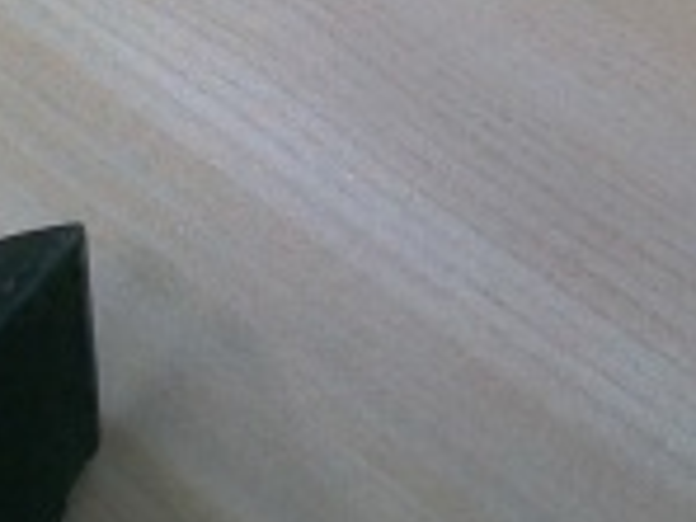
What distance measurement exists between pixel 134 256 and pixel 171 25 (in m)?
0.032

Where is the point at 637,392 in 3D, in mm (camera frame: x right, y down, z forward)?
(30, 13, 103)

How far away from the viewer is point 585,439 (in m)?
0.102

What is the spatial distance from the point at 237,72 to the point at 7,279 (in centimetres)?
5.4

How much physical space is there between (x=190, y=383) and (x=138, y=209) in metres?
0.022

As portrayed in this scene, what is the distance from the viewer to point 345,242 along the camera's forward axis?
11.3 cm

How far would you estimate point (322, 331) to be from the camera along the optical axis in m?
0.108

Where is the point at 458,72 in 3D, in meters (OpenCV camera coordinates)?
(0.013, -0.023, 0.121)

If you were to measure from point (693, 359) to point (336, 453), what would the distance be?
38mm

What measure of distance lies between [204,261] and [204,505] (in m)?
0.026

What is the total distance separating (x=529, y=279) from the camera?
109mm

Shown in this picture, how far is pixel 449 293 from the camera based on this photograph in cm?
10.9

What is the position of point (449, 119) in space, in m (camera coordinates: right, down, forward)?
(0.012, -0.017, 0.119)

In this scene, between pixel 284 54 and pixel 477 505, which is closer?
pixel 477 505

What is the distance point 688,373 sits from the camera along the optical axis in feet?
0.340

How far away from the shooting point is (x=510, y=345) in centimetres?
10.6

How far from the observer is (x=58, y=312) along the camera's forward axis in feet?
0.265

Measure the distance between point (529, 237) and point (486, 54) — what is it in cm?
2.5

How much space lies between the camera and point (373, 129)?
11.9cm

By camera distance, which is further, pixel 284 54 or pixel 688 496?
pixel 284 54
